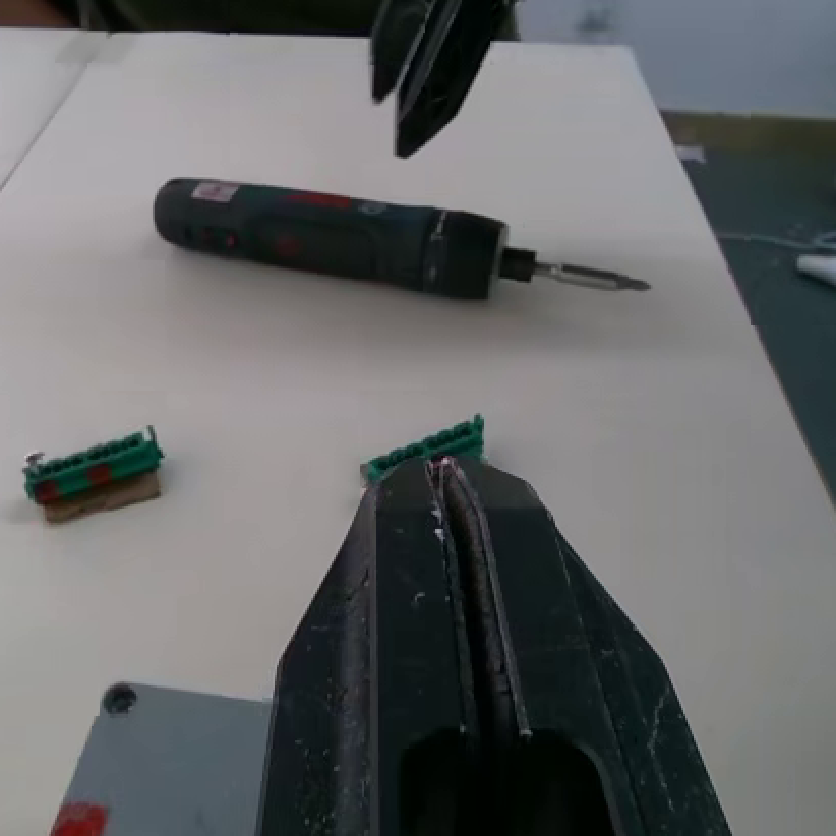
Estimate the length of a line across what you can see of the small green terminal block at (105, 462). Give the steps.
True span ≈ 4.7 cm
Endpoints: (24, 486), (159, 448)
Apparent span = √((159 − 24)² + (486 − 448)²) = 140 px
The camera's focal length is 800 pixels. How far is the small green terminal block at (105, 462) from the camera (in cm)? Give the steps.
Distance from the camera = focal length × true span ÷ apparent span = 800 × 4.7 ÷ 140 = 26.9 cm
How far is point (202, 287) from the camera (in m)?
0.377
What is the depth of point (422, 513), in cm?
7.7
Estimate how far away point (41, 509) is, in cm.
28.7
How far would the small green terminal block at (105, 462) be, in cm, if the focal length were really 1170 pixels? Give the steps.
Distance from the camera = focal length × true span ÷ apparent span = 1170 × 4.7 ÷ 140 = 39.3 cm
